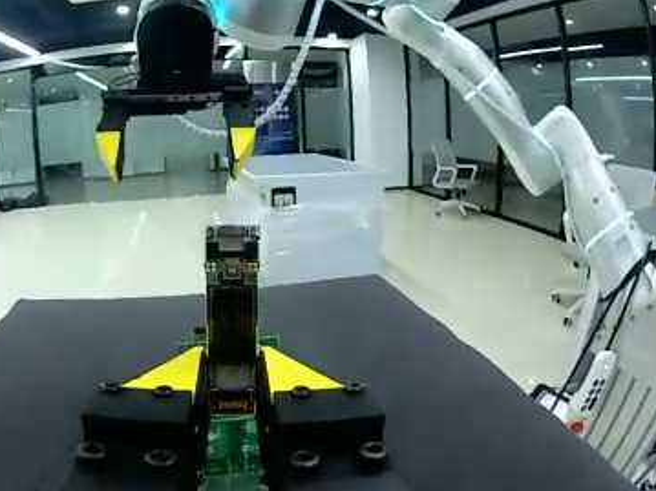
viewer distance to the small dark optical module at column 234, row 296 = 0.4 ft
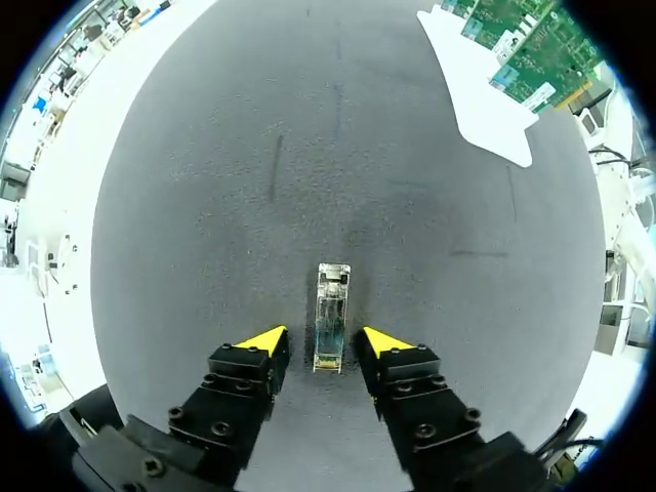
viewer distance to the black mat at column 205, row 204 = 0.4 ft
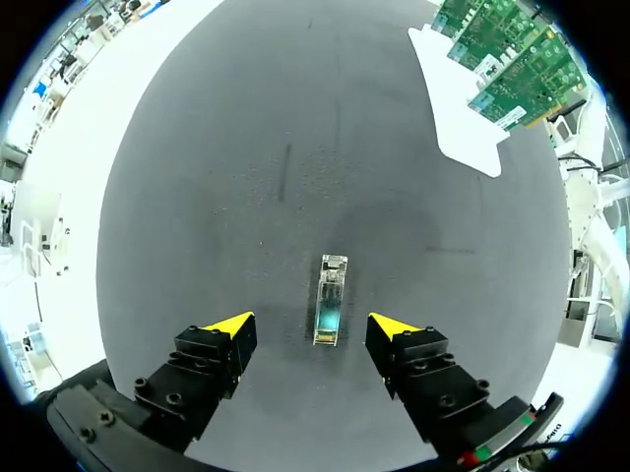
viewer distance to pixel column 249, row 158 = 0.4 ft
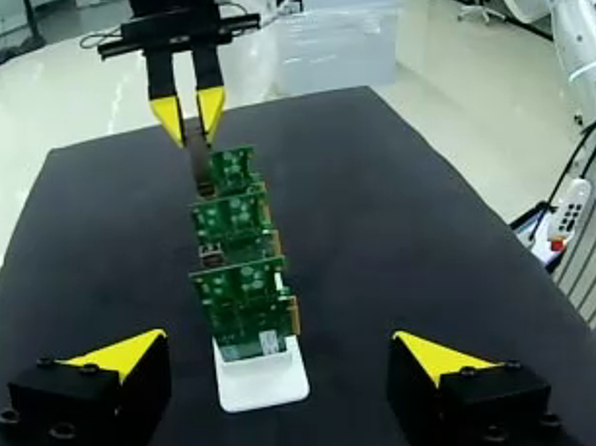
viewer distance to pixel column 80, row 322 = 1.4 ft
